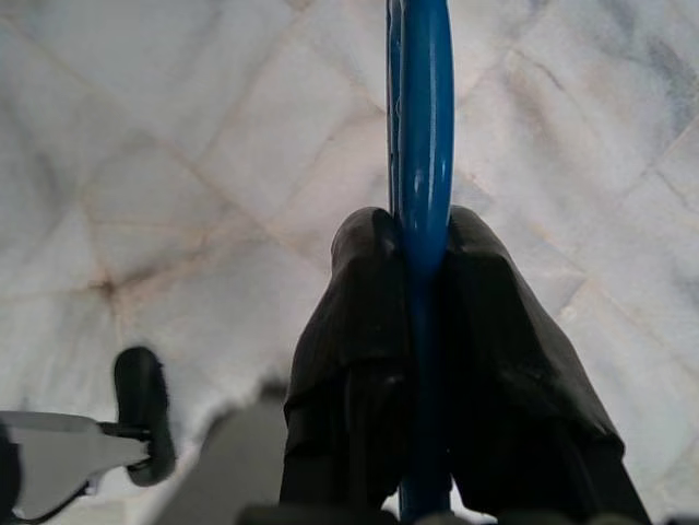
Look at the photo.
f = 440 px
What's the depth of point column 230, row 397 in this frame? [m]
0.654
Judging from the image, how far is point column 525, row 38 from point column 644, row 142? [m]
0.239
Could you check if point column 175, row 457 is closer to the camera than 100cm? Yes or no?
Yes
